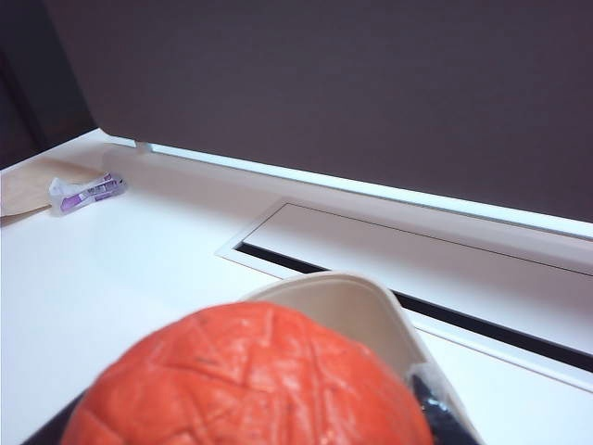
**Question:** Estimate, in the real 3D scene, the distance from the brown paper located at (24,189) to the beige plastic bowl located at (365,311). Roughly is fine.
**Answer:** approx 54 cm

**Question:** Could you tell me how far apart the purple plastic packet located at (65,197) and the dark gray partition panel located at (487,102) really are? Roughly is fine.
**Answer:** It's about 48 cm.

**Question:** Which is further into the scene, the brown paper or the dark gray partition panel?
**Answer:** Probably the brown paper.

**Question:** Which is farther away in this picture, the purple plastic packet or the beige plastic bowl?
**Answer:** The purple plastic packet, I'd say.

